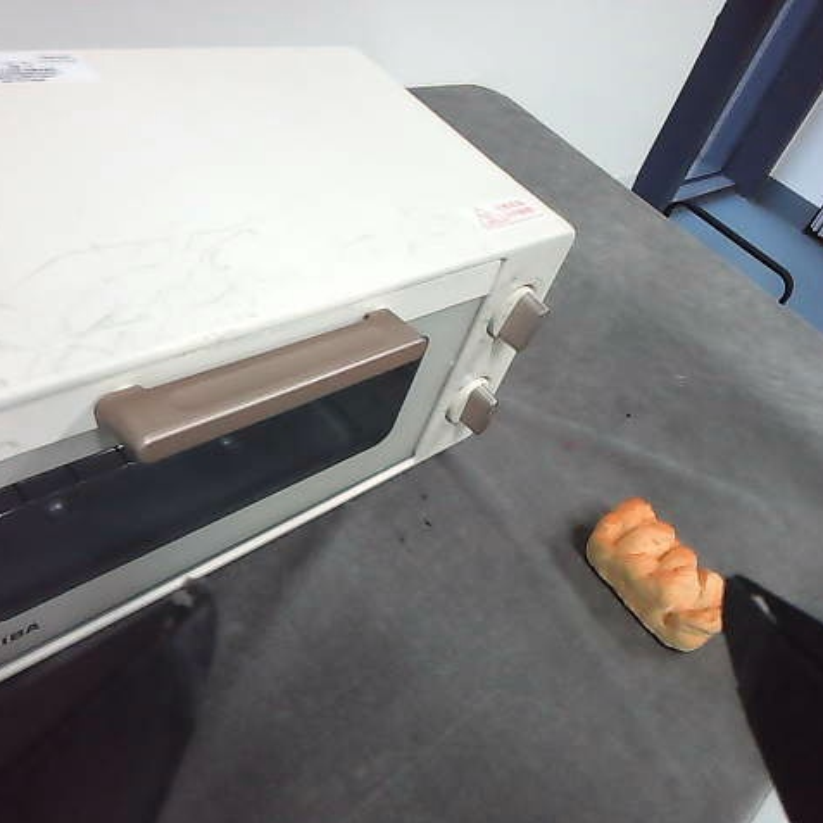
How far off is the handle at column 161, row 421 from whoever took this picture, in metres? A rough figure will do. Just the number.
0.26

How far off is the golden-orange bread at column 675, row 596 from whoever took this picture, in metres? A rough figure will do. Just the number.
0.50

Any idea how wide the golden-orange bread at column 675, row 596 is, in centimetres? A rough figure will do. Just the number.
6

